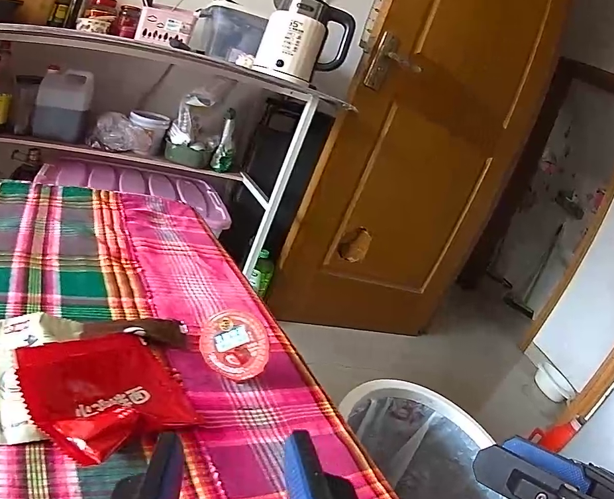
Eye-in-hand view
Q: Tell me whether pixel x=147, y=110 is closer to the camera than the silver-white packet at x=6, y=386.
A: Nope
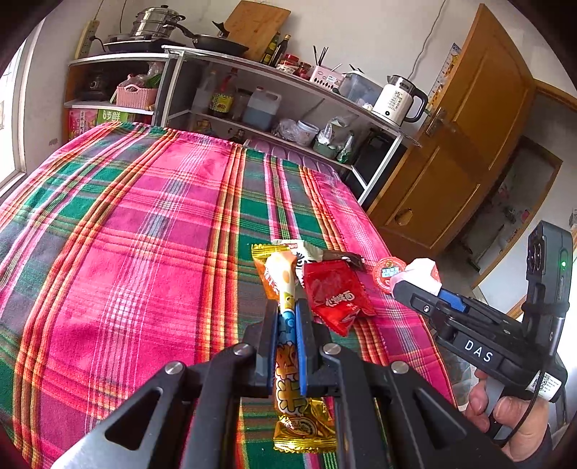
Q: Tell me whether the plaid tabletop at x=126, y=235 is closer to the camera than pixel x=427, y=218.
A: Yep
